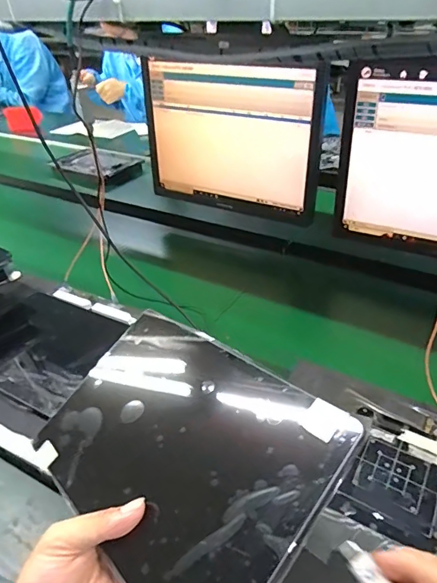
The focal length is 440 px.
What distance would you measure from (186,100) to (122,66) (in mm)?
1041

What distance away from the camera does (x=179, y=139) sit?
2.904ft

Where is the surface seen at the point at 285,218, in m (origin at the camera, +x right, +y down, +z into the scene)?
(0.131, -0.143, 0.852)

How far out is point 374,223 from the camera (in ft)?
2.44

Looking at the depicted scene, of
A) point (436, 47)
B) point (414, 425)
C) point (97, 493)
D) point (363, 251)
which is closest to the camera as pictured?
point (97, 493)

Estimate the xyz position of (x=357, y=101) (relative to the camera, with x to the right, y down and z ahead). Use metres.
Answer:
(0.206, -0.281, 0.647)

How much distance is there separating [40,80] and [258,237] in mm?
1737

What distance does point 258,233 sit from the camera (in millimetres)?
886

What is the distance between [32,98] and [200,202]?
166.7 cm

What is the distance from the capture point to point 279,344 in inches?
24.50

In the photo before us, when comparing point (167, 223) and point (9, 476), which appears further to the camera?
point (167, 223)

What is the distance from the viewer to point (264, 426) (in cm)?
30.5

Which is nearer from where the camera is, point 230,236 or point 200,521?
point 200,521

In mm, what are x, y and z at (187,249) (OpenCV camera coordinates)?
(-68, -92, 960)

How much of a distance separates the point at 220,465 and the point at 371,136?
56.7cm

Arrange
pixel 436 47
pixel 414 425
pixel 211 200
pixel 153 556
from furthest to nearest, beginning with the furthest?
pixel 211 200
pixel 414 425
pixel 436 47
pixel 153 556

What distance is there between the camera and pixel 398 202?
2.344 ft

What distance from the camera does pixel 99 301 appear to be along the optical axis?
26.67 inches

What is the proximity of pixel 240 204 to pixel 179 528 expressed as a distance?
683 millimetres

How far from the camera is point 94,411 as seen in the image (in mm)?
394

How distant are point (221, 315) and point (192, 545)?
44.9 cm

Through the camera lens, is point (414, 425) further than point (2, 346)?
No

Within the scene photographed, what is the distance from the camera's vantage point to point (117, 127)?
5.577 feet
